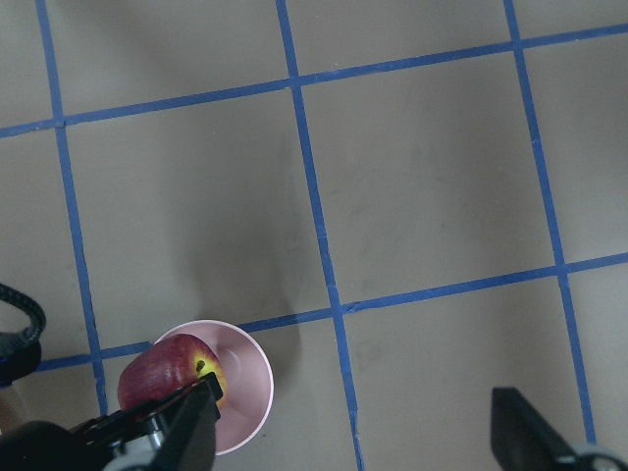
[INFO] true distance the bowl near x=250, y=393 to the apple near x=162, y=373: 4.7 in.
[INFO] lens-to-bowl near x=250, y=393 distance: 17.4 in.
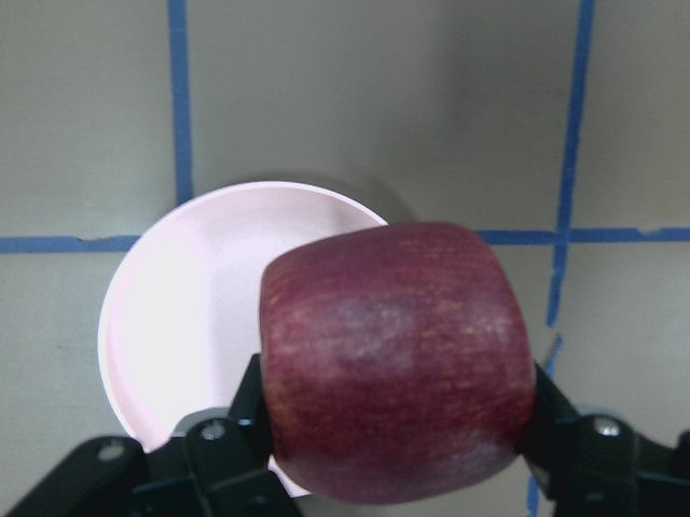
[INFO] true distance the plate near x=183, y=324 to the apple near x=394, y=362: 9.1 in.
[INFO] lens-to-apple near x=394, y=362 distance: 4.2 in.
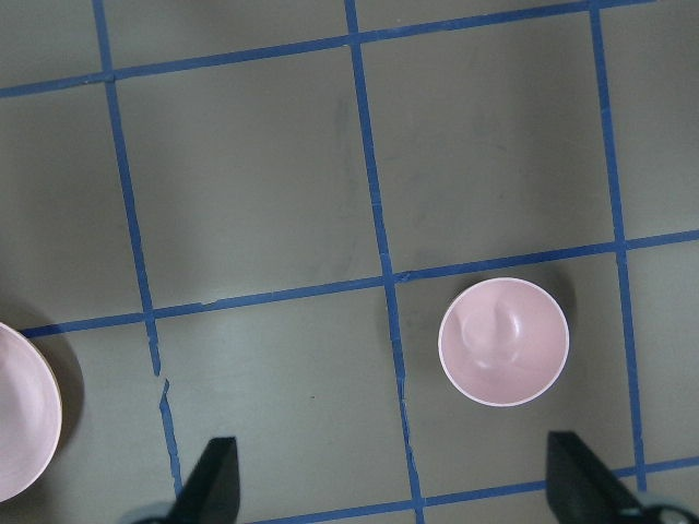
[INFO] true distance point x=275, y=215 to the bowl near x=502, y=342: 10.3 in.
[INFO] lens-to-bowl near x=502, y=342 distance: 20.2 in.
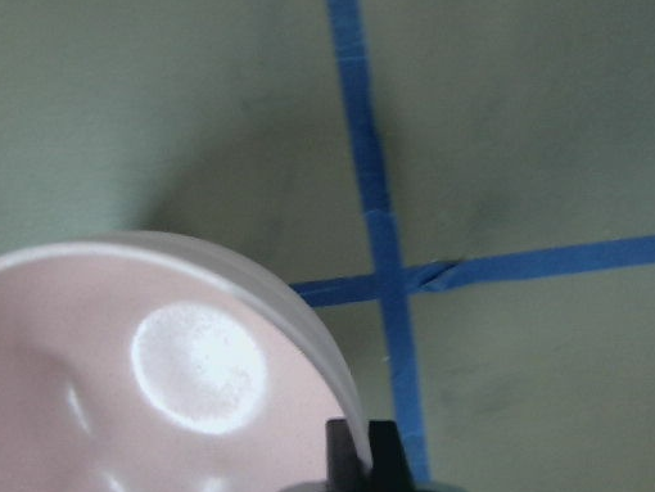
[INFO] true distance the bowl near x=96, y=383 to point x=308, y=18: 5.3 in.
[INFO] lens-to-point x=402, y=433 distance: 8.8 in.
